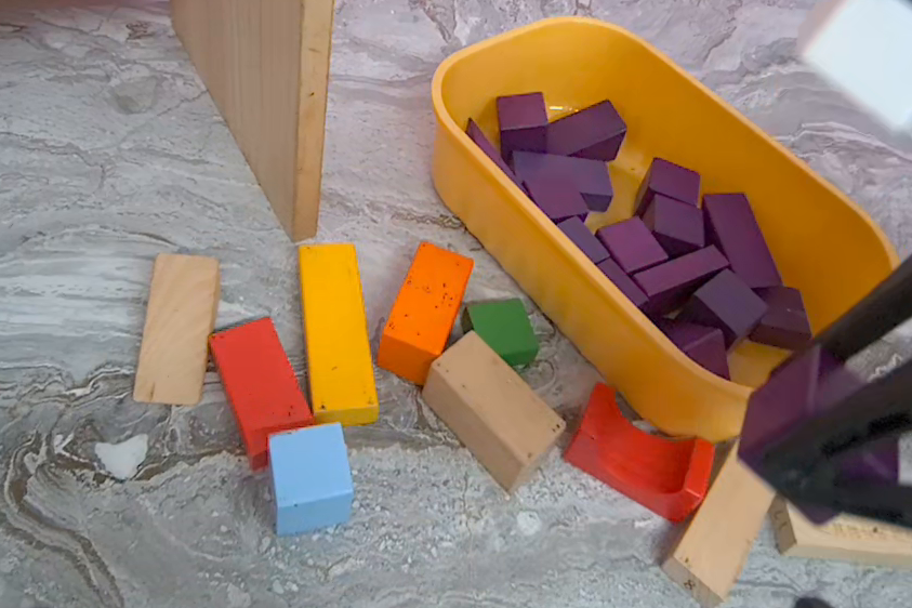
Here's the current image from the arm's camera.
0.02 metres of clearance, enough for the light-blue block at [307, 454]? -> no
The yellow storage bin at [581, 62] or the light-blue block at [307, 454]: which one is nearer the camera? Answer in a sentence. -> Of the yellow storage bin at [581, 62] and the light-blue block at [307, 454], the one in front from the camera's view is the light-blue block.
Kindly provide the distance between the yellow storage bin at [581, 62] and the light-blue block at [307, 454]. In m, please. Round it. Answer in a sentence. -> From the yellow storage bin at [581, 62] to the light-blue block at [307, 454] it is 0.30 metres.
